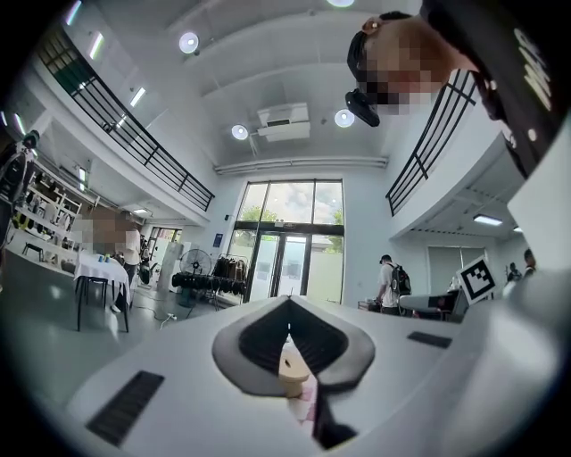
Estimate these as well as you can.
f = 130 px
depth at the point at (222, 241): 394.9 cm
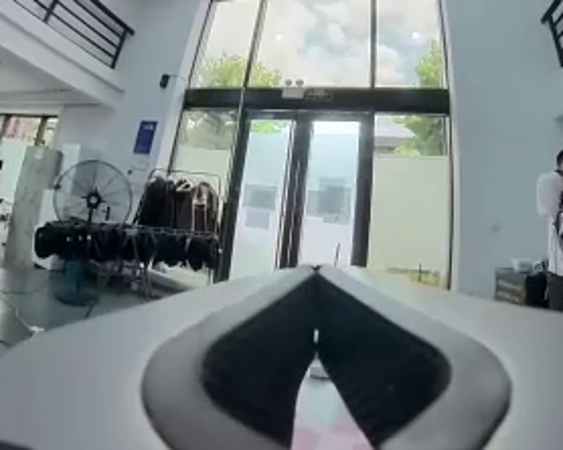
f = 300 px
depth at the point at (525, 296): 189.0 cm
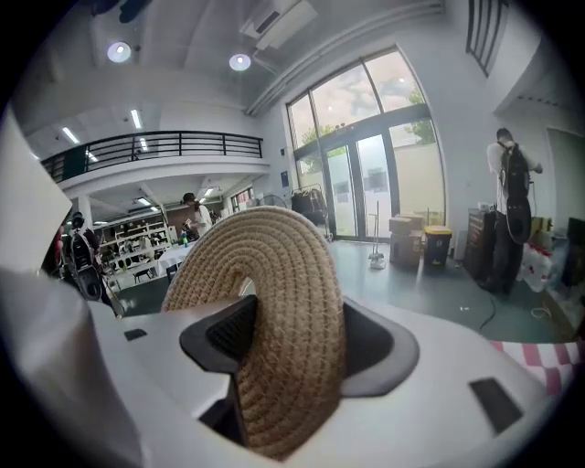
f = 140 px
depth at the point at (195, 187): 430.3 cm
